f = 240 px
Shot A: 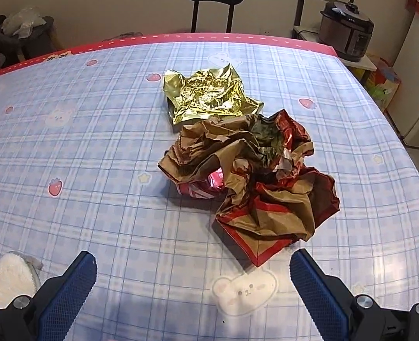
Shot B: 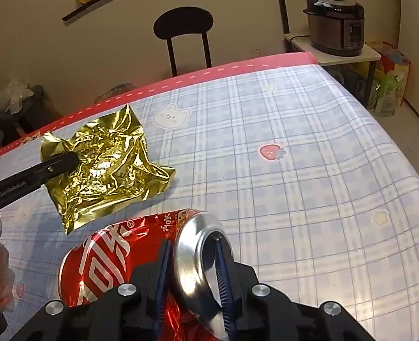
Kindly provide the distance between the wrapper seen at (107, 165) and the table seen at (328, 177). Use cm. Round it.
24cm

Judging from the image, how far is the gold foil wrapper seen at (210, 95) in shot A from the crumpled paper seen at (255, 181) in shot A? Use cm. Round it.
19cm

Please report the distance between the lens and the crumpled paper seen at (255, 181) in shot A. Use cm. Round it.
22cm

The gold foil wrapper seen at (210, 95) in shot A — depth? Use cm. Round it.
36cm

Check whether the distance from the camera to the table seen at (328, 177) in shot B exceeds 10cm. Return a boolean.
true

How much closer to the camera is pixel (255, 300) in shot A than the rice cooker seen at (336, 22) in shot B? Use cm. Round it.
53cm

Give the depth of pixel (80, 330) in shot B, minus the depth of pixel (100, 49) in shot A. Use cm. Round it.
-43cm

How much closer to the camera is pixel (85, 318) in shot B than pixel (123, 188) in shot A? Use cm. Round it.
23cm

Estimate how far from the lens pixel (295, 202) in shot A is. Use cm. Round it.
21cm

